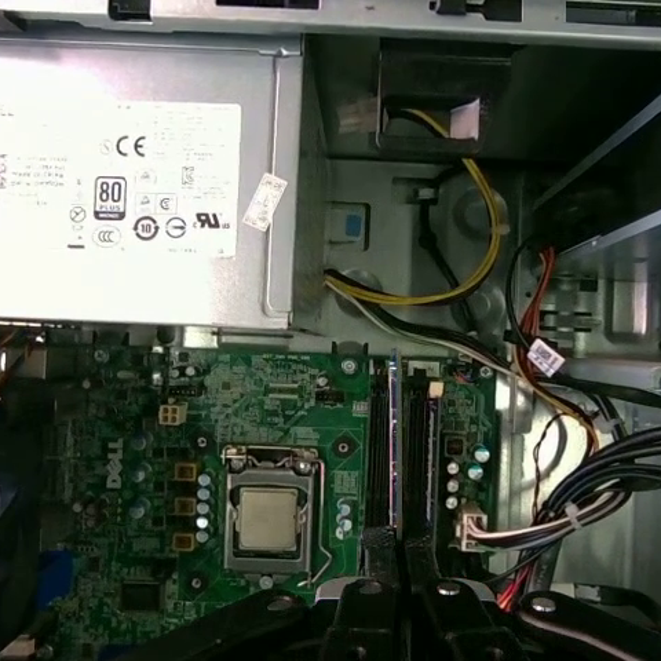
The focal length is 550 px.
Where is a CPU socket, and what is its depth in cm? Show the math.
Position in the image: (271, 481)
Edges: (270, 448), (270, 573)
Size in pixels = 573 - 448 = 125 px
Physical size: about 6.5 cm
Distance = focal length * physical size / size in pixels = 550 * 6.5 / 125 = 28.6 cm
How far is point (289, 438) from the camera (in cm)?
28.9
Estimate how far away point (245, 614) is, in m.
0.099
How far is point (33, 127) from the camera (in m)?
0.149
